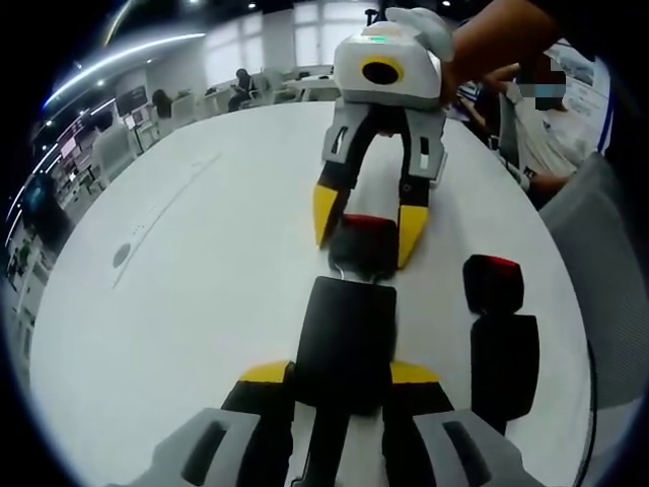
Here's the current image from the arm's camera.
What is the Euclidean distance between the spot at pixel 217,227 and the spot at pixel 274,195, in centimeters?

About 7.6cm, straight-line.

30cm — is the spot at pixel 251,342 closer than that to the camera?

yep

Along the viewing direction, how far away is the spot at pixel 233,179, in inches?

It's about 10.6in away.

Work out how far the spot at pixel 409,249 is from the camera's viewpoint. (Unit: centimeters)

That's 15.9cm.

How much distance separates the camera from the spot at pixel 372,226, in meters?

Looks like 0.163m.

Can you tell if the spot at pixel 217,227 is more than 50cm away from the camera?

nope

